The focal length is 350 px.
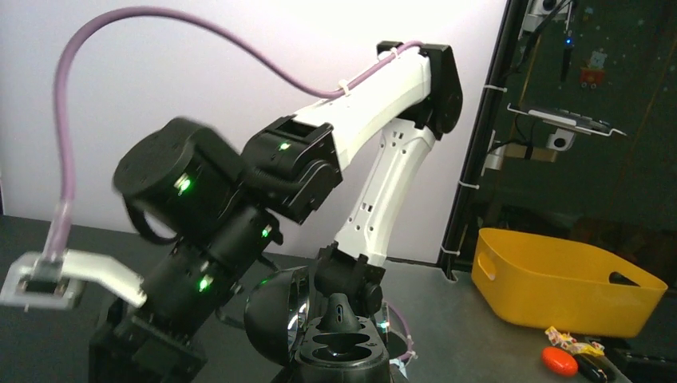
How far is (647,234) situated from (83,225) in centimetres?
341.0

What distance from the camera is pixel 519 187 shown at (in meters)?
2.500

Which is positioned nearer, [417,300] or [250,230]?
[250,230]

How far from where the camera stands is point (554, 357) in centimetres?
52.8

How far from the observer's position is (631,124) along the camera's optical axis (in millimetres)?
2354

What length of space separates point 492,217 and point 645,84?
1308 mm

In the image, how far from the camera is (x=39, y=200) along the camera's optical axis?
28.48 inches

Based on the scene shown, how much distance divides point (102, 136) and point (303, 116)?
1.912ft

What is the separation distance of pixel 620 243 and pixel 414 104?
9.865 ft

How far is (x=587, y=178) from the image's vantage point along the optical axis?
2.462m

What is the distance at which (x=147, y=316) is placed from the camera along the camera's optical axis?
0.739 feet

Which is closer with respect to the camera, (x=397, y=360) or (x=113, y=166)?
(x=397, y=360)

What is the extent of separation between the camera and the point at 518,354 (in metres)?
0.547

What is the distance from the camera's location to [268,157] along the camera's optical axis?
28.5cm

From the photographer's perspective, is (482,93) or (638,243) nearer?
(482,93)

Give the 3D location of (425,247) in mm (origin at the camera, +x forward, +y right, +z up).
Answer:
(802, 195, -123)

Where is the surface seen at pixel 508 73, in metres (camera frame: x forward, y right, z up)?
(0.671, 0.324, 0.236)
